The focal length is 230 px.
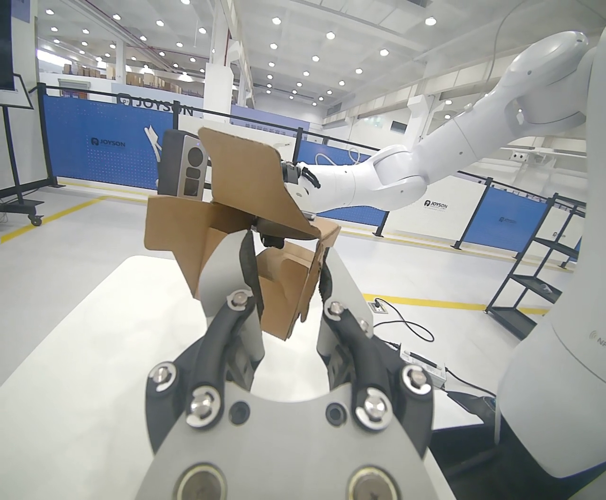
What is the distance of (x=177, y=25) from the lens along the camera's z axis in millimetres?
4195

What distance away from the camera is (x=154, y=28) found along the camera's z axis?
424.4 centimetres

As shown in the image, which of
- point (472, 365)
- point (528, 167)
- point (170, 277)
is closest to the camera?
point (170, 277)

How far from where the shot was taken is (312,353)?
44.0cm

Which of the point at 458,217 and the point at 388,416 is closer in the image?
the point at 388,416

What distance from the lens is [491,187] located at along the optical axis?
3.238m

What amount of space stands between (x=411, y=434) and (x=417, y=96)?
6763 millimetres

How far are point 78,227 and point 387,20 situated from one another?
5839mm

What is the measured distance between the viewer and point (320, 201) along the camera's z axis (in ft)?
1.256

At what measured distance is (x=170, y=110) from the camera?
2537 mm

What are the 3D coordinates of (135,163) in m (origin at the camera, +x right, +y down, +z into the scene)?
(-1.905, -1.125, 2.713)

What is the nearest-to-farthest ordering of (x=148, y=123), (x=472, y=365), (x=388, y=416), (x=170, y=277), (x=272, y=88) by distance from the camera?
1. (x=388, y=416)
2. (x=170, y=277)
3. (x=472, y=365)
4. (x=148, y=123)
5. (x=272, y=88)

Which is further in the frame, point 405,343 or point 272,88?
point 272,88

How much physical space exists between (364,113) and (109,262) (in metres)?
6.893

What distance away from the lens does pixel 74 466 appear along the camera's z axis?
208 millimetres

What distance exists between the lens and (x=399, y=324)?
1606mm

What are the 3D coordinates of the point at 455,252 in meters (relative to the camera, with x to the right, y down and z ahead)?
(2.583, -0.026, 3.437)

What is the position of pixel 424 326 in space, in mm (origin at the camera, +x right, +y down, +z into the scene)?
(991, 530, 1632)

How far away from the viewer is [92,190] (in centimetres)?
280.6

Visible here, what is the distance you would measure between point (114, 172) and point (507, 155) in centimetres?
698.8

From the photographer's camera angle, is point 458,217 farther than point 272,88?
No

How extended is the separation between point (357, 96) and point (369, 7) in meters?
2.556

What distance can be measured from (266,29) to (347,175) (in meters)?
6.295
